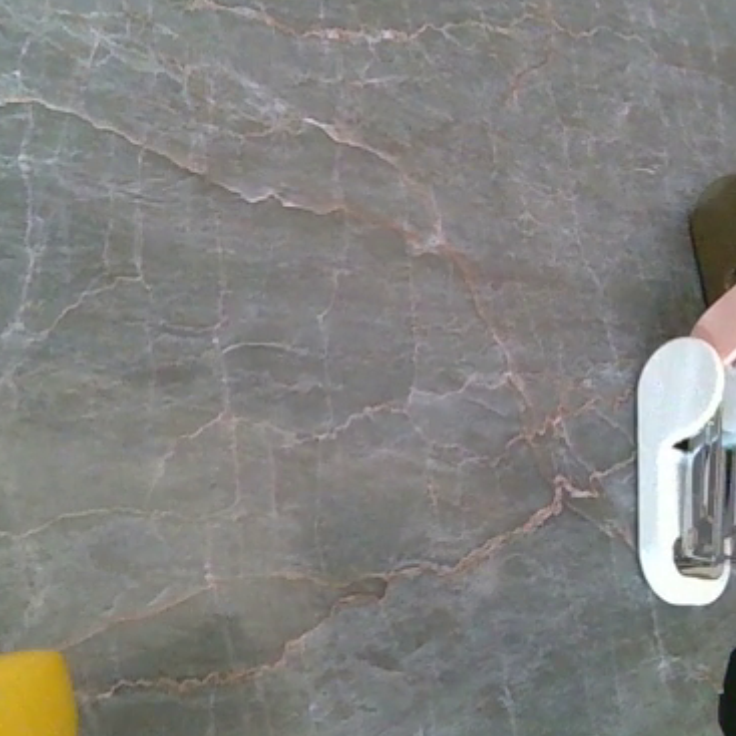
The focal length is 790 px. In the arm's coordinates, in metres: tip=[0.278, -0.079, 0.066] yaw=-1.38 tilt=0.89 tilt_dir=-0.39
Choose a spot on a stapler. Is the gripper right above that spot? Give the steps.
Stapler: at (694, 486)
Spot straight below the gripper: (219, 661)
Gap right in the picture ≈ 0.120 m
Gap up in the picture ≈ 0.039 m
Picture right, in the arm's axes = (cos(yaw), sin(yaw)) = (cos(-1.38), sin(-1.38)) = (0.190, -0.982)
Picture up, in the arm's axes = (-sin(yaw), cos(yaw)) = (0.982, 0.190)
Move = gap right × picture right + gap up × picture up = 0.120 × (0.190, -0.982) + 0.039 × (0.982, 0.190) = (0.061, -0.110) m
New position = tip + move = (0.278, -0.079) + (0.061, -0.110) = (0.339, -0.189) m
Distance to move = √(0.061² + (-0.110)²) = 0.126 m
Lined up (within 0.02 m)? 0.126 ≥ 0.02, so no
